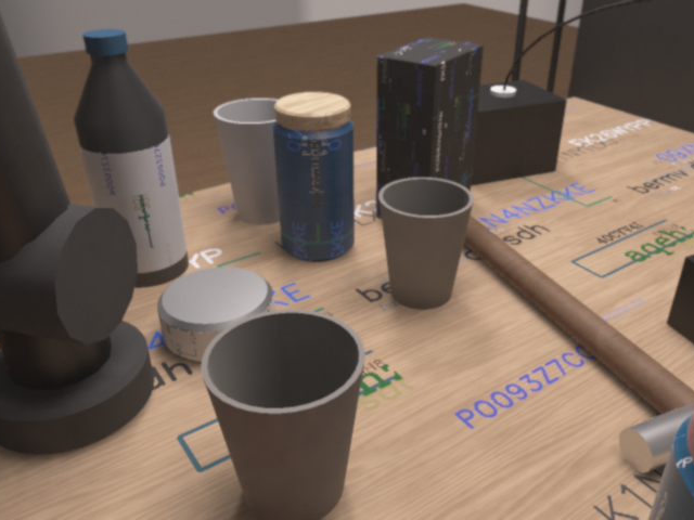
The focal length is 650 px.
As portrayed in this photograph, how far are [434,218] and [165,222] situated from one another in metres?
0.227

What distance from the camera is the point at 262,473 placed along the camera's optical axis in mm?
329

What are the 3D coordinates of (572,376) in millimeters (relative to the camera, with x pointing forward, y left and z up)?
(458, -160, -83)

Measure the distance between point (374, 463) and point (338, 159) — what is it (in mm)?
261

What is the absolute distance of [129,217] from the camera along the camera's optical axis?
0.533 metres

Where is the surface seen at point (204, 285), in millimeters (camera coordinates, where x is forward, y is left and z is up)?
(504, 108, -19)

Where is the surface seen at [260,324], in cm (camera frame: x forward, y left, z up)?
(36.5, 4.8, -3.6)

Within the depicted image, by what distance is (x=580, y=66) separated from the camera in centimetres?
101.1

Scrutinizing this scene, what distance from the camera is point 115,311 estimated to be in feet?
1.335

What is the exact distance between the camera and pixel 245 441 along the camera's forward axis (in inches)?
12.48

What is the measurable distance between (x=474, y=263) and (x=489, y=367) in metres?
0.147

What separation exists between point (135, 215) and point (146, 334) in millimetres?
97

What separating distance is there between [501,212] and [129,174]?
371 millimetres

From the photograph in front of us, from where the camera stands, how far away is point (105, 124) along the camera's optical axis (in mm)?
495

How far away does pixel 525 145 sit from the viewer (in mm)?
739

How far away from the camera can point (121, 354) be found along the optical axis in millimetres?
433

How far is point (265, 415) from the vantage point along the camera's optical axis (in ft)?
0.982
